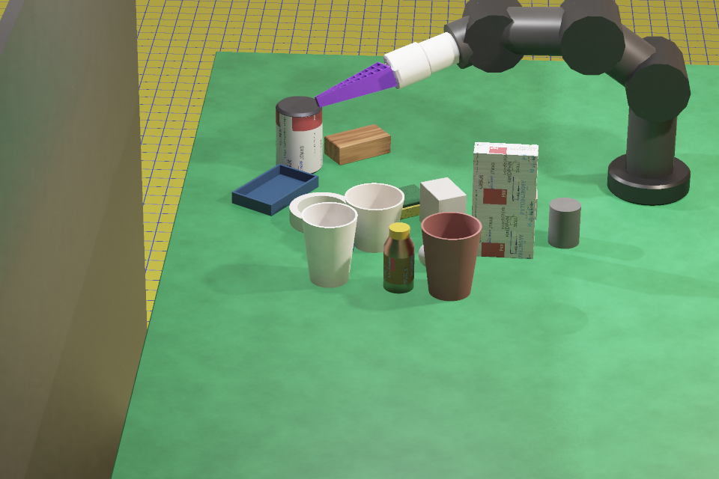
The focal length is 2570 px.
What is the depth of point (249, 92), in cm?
436.1
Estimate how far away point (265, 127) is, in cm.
423.7
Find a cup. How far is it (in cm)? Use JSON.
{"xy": [374, 213], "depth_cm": 380.7}
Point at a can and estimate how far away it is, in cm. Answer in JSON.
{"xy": [299, 133], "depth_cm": 403.9}
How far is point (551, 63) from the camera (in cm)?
447.7
